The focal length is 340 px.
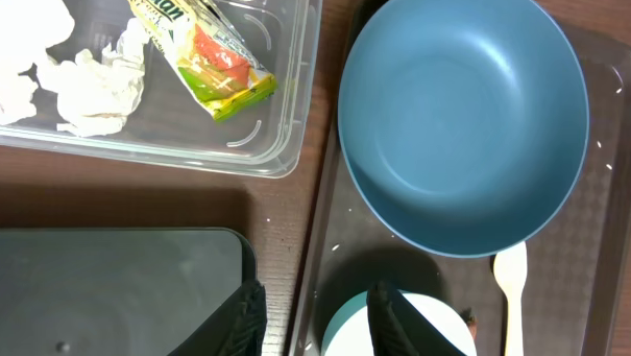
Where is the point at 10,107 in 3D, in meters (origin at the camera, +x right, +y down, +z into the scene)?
(-0.199, -0.046, 0.218)

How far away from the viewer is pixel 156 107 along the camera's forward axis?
24.9 cm

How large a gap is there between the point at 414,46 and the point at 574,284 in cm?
27.2

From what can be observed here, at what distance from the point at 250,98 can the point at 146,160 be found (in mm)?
90

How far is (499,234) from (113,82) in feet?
0.961

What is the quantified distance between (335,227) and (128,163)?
0.164 meters

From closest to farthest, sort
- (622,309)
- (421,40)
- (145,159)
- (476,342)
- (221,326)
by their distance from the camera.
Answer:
1. (221,326)
2. (145,159)
3. (421,40)
4. (476,342)
5. (622,309)

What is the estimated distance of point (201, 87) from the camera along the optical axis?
0.241 metres

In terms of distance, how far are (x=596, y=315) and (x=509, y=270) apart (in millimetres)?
111

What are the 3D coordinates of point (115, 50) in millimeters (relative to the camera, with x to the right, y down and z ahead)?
(-131, -84, 220)

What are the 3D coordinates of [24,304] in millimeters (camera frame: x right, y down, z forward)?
(-205, 89, 235)

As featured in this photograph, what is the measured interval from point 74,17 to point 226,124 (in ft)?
0.415

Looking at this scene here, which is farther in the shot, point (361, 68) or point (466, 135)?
point (466, 135)

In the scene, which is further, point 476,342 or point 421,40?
point 476,342

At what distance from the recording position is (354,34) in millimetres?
276

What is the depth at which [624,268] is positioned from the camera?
1.068 ft

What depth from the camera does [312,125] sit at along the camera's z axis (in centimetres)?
27.3

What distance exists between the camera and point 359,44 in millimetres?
237

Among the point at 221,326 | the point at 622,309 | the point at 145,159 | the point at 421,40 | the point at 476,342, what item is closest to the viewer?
the point at 221,326

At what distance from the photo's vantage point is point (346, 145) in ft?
0.816

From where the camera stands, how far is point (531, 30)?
0.861 ft

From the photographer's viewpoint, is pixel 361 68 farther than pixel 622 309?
No

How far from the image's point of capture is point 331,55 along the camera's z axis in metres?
0.274
